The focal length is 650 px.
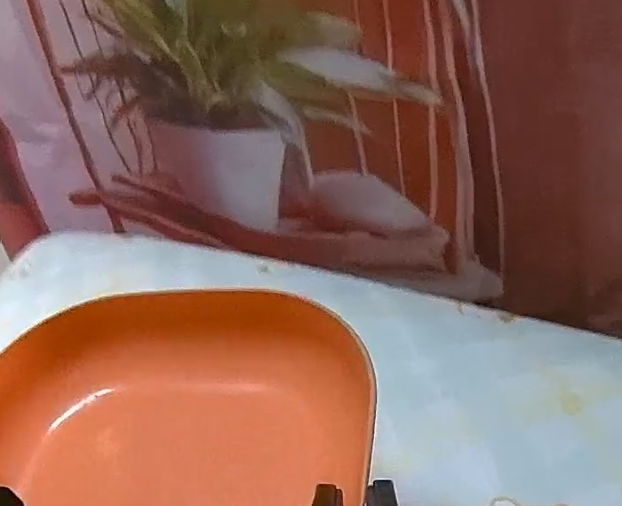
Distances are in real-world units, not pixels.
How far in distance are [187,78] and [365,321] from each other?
9.17 inches

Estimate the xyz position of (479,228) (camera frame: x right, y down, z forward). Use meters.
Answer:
(0.107, -0.017, 0.416)

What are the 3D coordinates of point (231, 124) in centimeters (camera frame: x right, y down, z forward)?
(-5.8, -9.4, 47.5)

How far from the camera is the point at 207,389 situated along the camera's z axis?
21.2 centimetres

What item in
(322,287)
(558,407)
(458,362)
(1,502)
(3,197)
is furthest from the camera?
(3,197)

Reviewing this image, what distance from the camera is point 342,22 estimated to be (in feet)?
1.229

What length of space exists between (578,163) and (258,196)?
0.242 metres

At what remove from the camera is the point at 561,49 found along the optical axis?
310 millimetres

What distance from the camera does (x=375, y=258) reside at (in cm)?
47.4

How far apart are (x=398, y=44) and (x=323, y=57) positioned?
0.053 meters

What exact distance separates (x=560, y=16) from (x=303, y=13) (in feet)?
0.508

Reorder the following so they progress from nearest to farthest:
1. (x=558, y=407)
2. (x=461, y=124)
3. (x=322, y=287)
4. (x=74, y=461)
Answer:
(x=74, y=461)
(x=558, y=407)
(x=461, y=124)
(x=322, y=287)

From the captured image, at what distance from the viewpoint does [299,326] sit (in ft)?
0.652

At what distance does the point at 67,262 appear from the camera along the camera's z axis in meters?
0.502

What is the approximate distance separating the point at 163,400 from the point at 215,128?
0.310 metres

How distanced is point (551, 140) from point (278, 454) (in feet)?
0.801

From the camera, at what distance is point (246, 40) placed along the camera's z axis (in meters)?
0.423

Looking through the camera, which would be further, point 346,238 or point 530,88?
point 346,238

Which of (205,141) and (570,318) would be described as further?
(205,141)

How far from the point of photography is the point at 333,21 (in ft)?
1.239

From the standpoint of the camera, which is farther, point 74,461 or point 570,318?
point 570,318

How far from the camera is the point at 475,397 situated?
303 mm

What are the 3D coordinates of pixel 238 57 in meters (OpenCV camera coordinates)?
(-0.049, -0.132, 0.434)
